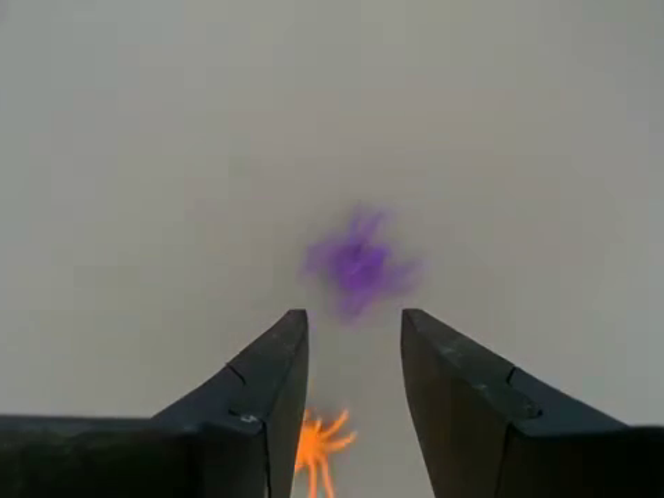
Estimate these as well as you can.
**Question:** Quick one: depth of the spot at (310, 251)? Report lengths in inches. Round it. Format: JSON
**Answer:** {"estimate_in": 6}

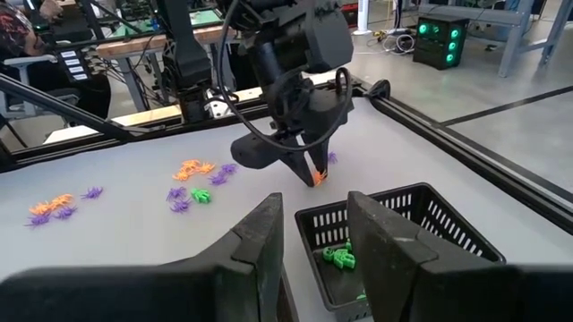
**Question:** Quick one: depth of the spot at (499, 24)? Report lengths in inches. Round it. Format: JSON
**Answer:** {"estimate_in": 110}

